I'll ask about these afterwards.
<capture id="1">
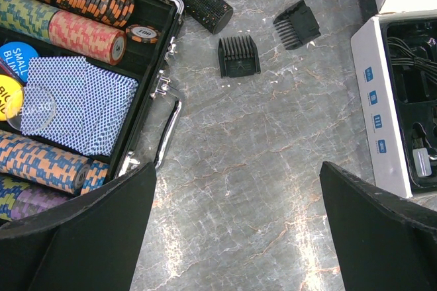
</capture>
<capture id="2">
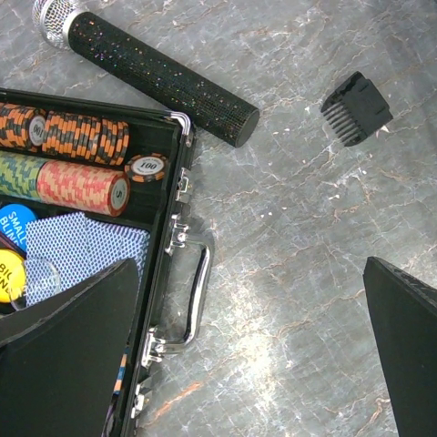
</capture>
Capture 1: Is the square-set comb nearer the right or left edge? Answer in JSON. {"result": "right"}
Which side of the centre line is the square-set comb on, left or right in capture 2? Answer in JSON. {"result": "right"}
